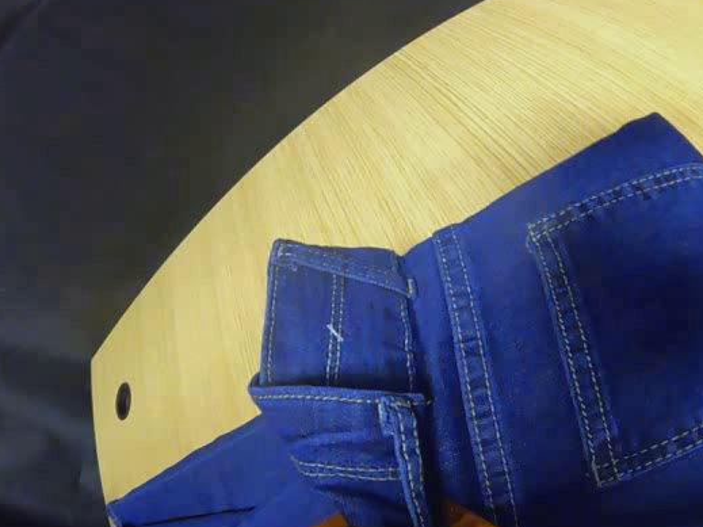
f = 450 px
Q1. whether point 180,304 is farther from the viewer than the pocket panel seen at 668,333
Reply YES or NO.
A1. YES

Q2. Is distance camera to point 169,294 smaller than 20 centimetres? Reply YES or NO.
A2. NO

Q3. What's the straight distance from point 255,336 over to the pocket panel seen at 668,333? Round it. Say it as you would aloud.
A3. Thirty-two centimetres

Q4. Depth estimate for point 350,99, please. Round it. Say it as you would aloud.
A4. Forty-two centimetres

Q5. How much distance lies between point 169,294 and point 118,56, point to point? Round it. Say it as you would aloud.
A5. Thirty-three centimetres

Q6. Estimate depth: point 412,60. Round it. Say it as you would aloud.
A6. Thirty-nine centimetres

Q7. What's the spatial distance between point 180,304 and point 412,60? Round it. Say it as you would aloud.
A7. Thirty-nine centimetres

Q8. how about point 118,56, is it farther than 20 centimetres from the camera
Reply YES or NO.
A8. YES

